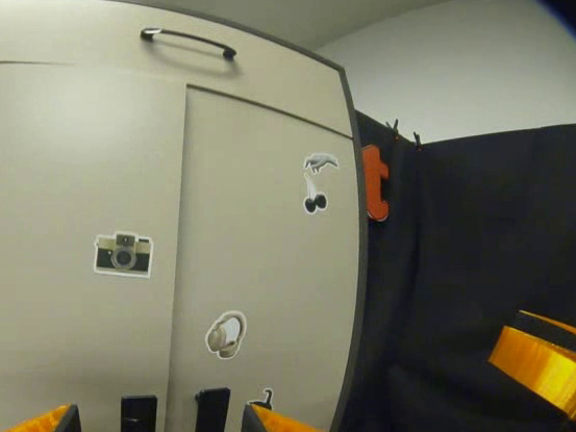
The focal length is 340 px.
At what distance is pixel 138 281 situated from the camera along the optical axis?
8.92 inches

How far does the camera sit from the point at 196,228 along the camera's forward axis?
0.274m

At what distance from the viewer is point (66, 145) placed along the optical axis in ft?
0.698

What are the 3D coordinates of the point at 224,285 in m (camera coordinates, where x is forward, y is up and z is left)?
(0.281, -0.069, 0.054)

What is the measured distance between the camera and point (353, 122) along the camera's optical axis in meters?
0.466

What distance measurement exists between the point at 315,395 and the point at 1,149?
0.419 meters

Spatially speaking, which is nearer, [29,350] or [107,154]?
[29,350]

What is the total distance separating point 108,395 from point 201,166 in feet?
0.774

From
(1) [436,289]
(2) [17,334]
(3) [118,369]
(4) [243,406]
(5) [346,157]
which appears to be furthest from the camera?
(1) [436,289]

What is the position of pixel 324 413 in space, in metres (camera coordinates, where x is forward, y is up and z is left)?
(0.345, -0.263, -0.067)

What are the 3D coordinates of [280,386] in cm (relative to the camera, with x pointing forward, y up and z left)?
(30.7, -19.6, -0.5)

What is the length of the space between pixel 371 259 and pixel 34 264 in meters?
0.924

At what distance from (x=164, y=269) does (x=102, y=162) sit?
0.357ft

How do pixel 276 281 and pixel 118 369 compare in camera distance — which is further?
pixel 276 281

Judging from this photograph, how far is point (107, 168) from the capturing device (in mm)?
231

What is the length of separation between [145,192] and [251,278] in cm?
13.0

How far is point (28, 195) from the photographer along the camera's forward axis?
18.6cm

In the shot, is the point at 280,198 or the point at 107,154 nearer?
the point at 107,154

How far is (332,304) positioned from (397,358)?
0.890 meters

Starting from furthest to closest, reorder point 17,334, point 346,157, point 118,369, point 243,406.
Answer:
point 346,157
point 243,406
point 118,369
point 17,334

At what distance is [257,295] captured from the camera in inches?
11.91

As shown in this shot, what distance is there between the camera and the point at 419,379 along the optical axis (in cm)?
97.2

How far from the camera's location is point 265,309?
306 millimetres
